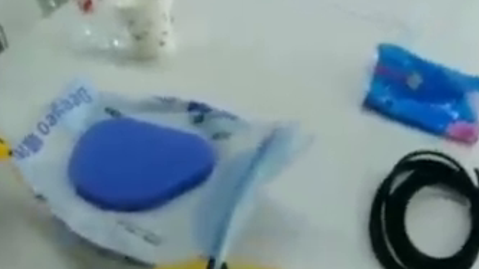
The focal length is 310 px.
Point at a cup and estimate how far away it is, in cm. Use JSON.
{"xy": [144, 6], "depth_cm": 32.8}
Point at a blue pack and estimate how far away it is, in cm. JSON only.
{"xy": [432, 97], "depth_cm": 25.1}
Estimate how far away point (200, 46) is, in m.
0.39
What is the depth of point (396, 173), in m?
0.21
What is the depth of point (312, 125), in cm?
27.0
